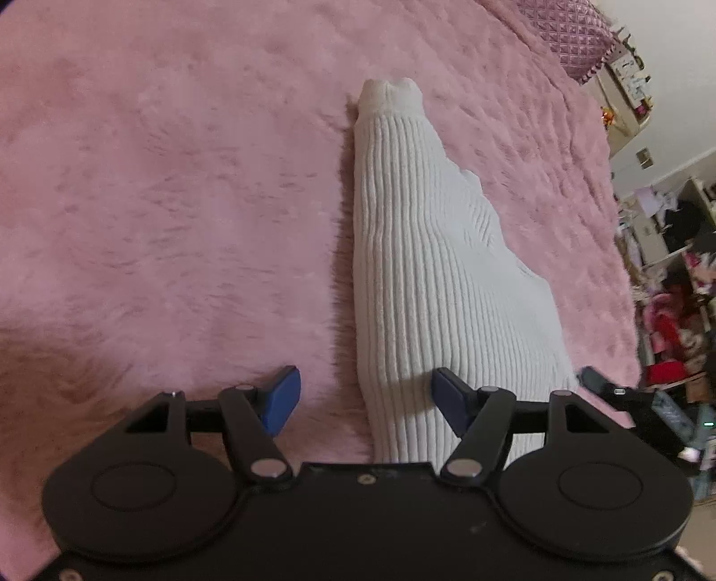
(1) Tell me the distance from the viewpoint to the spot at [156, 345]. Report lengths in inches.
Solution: About 5 inches
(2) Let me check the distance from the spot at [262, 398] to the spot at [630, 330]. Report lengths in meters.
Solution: About 0.69 meters
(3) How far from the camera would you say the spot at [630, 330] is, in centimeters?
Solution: About 51 centimeters
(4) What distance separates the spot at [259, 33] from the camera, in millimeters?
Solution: About 217 millimeters
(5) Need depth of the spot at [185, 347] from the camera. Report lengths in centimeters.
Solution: About 12 centimeters
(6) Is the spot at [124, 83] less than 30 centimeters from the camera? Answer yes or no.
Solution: Yes
